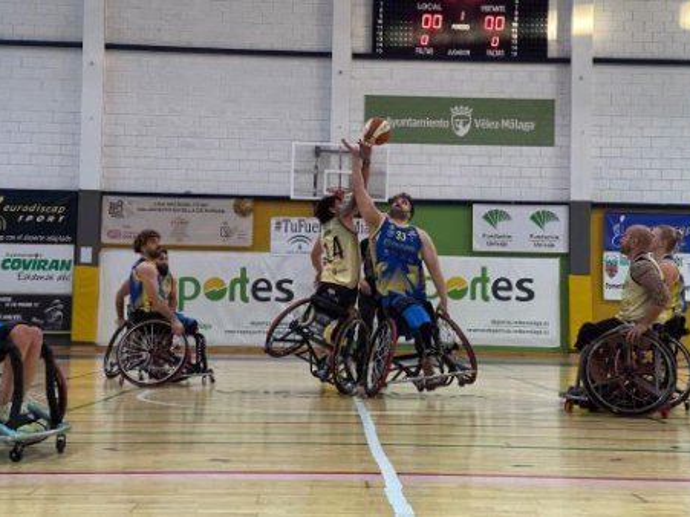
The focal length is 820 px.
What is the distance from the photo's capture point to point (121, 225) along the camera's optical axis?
13.0 meters

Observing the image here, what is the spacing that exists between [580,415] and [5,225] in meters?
10.5

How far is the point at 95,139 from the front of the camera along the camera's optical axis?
42.0 feet

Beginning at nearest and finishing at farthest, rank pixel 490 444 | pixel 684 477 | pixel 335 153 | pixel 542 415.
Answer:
pixel 684 477 → pixel 490 444 → pixel 542 415 → pixel 335 153

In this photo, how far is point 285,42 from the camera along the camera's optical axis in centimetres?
1322

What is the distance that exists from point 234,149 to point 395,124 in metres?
2.59

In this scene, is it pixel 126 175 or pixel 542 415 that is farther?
pixel 126 175

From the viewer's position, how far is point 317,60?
13180 mm

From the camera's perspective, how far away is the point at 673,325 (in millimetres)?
5454

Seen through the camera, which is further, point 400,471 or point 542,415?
point 542,415

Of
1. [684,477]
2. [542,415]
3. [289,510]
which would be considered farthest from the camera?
[542,415]

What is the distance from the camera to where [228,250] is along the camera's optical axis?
42.9ft

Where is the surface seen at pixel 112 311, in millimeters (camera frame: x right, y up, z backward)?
(-3605, -818, -12824)

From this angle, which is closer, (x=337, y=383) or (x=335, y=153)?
(x=337, y=383)

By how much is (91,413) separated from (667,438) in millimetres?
3046

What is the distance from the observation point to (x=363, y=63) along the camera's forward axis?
517 inches

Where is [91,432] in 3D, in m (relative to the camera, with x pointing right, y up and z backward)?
(-1.19, -0.82, -3.88)

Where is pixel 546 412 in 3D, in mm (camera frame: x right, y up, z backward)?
(1226, -933, -4977)

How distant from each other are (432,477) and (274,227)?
1042cm

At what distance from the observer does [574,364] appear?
10.7 metres

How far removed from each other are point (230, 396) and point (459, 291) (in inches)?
305

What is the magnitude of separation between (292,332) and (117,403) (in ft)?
4.70

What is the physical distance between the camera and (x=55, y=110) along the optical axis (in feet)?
42.8
